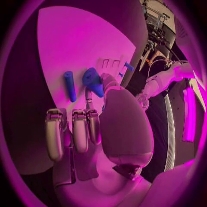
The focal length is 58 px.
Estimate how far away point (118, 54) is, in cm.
16.1
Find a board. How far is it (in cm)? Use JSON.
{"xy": [74, 43], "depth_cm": 6.2}
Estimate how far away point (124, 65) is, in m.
0.23
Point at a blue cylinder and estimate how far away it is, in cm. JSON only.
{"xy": [69, 85], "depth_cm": 8.4}
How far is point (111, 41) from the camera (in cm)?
11.0
